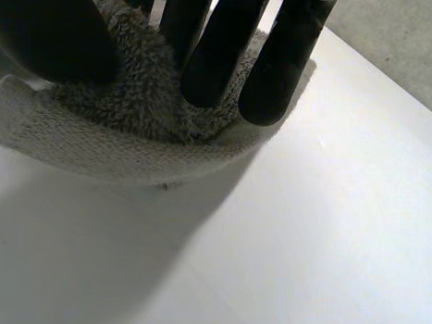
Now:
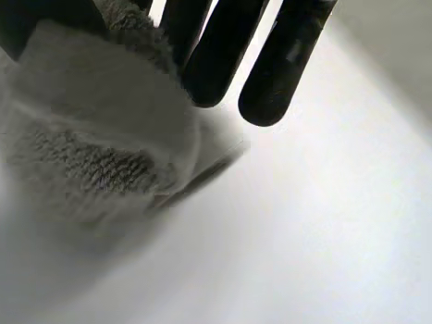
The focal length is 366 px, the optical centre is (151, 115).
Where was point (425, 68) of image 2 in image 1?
[408, 54]
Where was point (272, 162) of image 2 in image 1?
[292, 148]
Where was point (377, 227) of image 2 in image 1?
[419, 212]
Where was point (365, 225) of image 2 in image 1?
[407, 211]
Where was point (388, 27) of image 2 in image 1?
[363, 17]
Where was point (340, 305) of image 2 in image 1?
[415, 310]
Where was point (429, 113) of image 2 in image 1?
[421, 98]
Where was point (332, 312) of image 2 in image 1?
[409, 320]
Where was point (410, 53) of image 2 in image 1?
[390, 40]
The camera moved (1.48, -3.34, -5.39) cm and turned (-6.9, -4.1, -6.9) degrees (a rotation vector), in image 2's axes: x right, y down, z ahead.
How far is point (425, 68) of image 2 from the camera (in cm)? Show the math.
Same point in image 1: (408, 54)
Lens distortion: small
Corrected for the turn = (408, 54) rotated by (6.9, 4.1, 6.9) degrees = (465, 39)
Parallax in x = 465 − 425 = 40 px
Pixels from centre = 465 − 151 = 314 px
Depth = (focal length × move right − pixels from centre × move ahead) / parallax = (366 × 1.48 − 314 × (-5.39)) / 40 = (541.68 − (-1692.46)) / 40 = 2234.14 / 40 = 55.9 cm
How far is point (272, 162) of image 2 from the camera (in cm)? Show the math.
Same point in image 1: (292, 148)
Lens distortion: small
Corrected for the turn = (292, 148) rotated by (6.9, 4.1, 6.9) degrees = (319, 123)
Parallax in x = 319 − 272 = 47 px
Pixels from centre = 319 − 151 = 168 px
Depth = (focal length × move right − pixels from centre × move ahead) / parallax = (366 × 1.48 − 168 × (-5.39)) / 47 = (541.68 − (-905.52)) / 47 = 1447.2 / 47 = 30.8 cm
